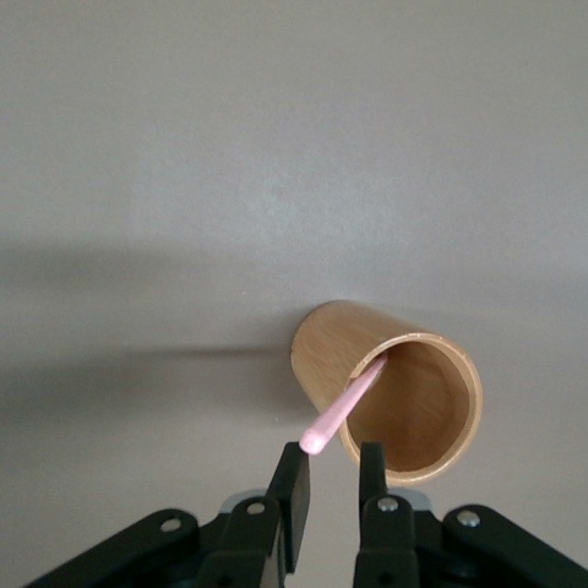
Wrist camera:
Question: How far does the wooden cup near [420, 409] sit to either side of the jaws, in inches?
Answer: Right by 1.8 in

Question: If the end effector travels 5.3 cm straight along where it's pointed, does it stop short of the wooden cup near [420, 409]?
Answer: Yes

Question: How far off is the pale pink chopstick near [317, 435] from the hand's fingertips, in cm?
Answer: 1.7 cm

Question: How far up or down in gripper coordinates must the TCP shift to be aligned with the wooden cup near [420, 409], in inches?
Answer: Down by 1.0 in

